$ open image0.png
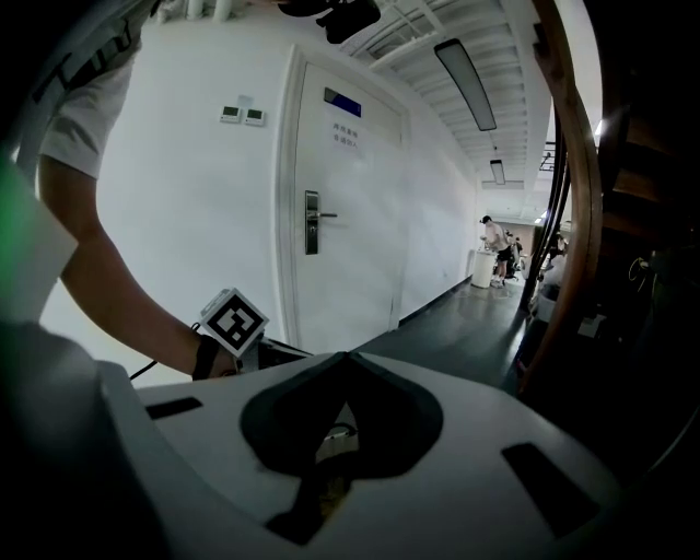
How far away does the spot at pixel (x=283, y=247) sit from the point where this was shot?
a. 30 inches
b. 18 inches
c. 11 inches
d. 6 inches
a
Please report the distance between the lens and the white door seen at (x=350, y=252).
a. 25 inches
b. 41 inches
b
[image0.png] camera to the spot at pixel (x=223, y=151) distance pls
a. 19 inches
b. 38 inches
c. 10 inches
a
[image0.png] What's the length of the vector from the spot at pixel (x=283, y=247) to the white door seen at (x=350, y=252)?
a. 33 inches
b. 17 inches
b
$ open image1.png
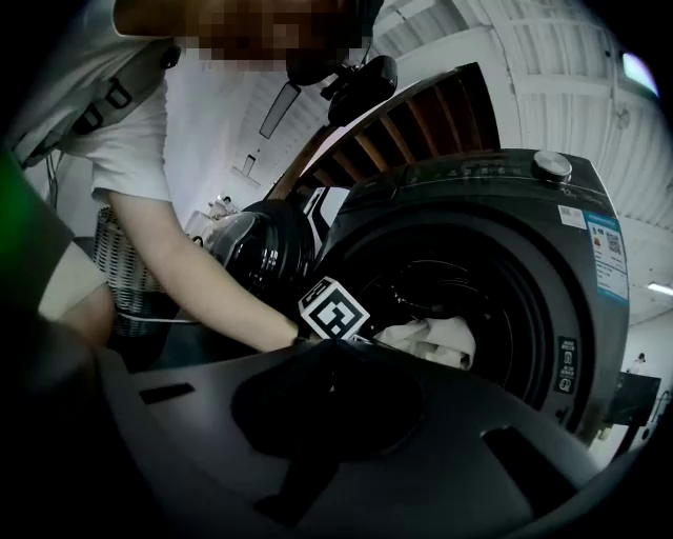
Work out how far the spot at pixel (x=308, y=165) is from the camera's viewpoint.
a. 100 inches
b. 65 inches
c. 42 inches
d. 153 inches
b
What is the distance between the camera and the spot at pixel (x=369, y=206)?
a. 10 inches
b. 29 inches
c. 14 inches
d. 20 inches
c
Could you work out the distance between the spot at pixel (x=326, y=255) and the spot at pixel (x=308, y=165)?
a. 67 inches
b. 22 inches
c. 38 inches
a
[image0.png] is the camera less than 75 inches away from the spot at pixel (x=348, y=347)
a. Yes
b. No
a
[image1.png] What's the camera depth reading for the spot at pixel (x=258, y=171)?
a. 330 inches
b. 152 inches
b
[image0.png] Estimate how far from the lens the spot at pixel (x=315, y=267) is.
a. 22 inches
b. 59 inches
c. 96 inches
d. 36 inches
d
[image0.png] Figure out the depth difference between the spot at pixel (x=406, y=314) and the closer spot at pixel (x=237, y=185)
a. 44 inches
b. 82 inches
a
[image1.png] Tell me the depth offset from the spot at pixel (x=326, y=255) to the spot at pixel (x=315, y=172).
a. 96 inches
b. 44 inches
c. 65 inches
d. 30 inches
b
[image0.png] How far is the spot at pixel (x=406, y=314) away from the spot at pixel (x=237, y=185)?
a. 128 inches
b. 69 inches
b
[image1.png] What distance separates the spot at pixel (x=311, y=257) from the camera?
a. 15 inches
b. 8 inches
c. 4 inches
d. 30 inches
a
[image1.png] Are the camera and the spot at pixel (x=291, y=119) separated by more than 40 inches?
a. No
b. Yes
b
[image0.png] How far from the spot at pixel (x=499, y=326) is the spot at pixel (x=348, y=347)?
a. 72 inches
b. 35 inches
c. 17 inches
a
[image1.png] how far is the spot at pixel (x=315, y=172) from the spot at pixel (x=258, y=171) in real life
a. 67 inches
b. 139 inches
b
